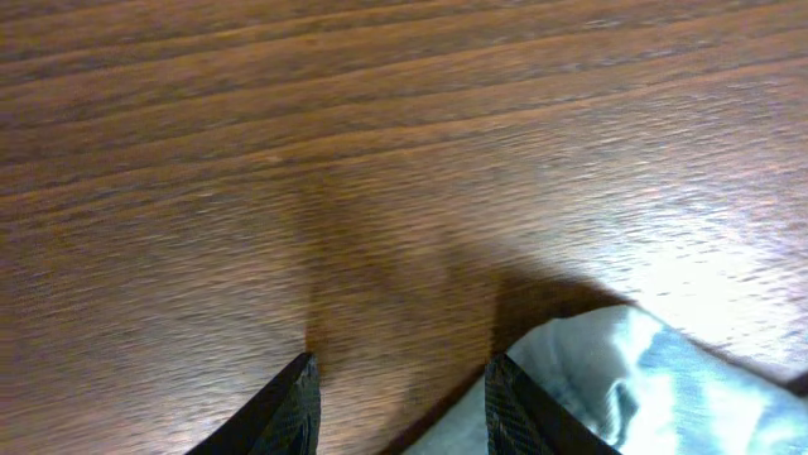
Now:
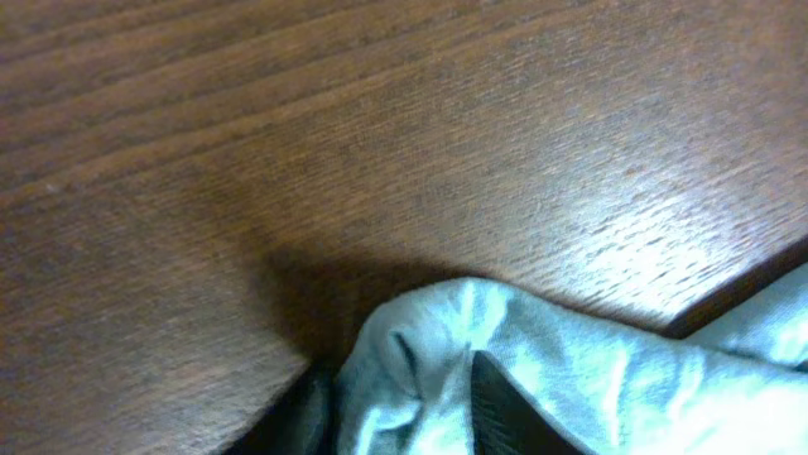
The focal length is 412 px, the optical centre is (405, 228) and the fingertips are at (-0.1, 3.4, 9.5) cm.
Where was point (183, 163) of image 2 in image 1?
[392, 155]
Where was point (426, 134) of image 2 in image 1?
[614, 163]
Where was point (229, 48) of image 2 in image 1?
[457, 55]
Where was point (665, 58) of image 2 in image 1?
out of view
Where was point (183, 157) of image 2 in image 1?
[394, 149]
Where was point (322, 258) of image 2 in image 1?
[491, 263]
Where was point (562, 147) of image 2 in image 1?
[734, 194]
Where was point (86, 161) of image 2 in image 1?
[310, 139]
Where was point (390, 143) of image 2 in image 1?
[581, 166]
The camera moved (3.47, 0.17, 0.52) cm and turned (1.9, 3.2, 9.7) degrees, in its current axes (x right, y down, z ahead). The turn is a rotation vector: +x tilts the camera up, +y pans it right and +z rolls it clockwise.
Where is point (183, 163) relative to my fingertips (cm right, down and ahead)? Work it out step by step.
Same point in image 1: (392, 155)
Lens distortion: small
Without the rotation = (392, 155) rotated by (-1.9, -3.2, -9.7) degrees = (358, 174)
Parallax in x = 358 − 183 = 175 px
Pixels from centre = 358 − 405 = -47 px
Depth = (focal length × move right − pixels from centre × move ahead) / parallax = (412 × 3.47 − (-47) × 0.52) / 175 = (1429.64 − (-24.44)) / 175 = 1454.08 / 175 = 8.3 cm
Right of the camera = (x − centre x) × depth / focal length = (183 − 405) × 8.3 / 412 = -4.5 cm
Down from the camera = (y − centre y) × depth / focal length = (163 − 228) × 8.3 / 412 = -1.3 cm
Offset = (right, down, depth) − fingertips = (-4.5, -1.3, 8.3) − (-0.1, 3.4, 9.5) = (-4.4, -4.7, -1.2) cm
Between the fingers? no
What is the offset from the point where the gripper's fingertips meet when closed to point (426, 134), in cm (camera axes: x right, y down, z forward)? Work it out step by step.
Same point in image 1: (614, 163)
Lens distortion: small
Without the rotation = (614, 163) rotated by (-1.9, -3.2, -9.7) degrees = (573, 147)
Parallax in x = 573 − 426 = 147 px
Pixels from centre = 573 − 405 = 168 px
Depth = (focal length × move right − pixels from centre × move ahead) / parallax = (412 × 3.47 − 168 × 0.52) / 147 = (1429.64 − 87.36) / 147 = 1342.28 / 147 = 9.1 cm
Right of the camera = (x − centre x) × depth / focal length = (426 − 405) × 9.1 / 412 = 0.5 cm
Down from the camera = (y − centre y) × depth / focal length = (134 − 228) × 9.1 / 412 = -2.1 cm
Offset = (right, down, depth) − fingertips = (0.5, -2.1, 9.1) − (-0.1, 3.4, 9.5) = (0.6, -5.5, -0.4) cm
Between the fingers? no
